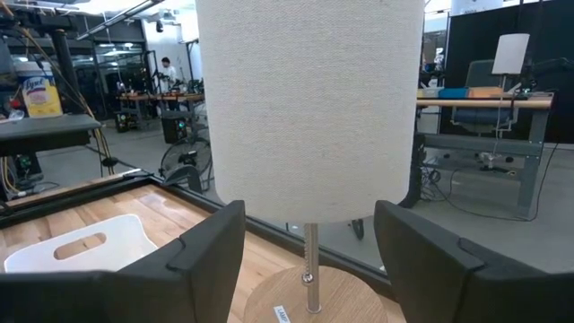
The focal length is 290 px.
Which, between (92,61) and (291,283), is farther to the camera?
(92,61)

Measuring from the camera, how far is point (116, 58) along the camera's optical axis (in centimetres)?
451.0

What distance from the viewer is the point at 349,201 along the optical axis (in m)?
0.191

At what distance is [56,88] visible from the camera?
107.2 cm

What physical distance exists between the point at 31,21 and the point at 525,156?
255.0 cm

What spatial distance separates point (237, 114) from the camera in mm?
188

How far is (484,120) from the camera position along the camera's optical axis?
2034 mm

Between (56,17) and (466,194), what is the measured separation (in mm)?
2677

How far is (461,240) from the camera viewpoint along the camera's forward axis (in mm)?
74

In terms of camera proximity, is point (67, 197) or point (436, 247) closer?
point (436, 247)

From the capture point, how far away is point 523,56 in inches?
71.14

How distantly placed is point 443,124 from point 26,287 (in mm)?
2584

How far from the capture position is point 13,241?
0.501 meters

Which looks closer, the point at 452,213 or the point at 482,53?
the point at 452,213

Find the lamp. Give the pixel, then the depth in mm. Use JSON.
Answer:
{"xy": [309, 109], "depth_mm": 179}

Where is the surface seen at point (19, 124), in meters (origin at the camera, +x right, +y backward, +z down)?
(-0.849, -0.913, -0.122)

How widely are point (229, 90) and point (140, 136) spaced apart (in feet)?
15.246

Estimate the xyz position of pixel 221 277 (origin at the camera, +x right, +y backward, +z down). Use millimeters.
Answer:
(-17, -76, 30)
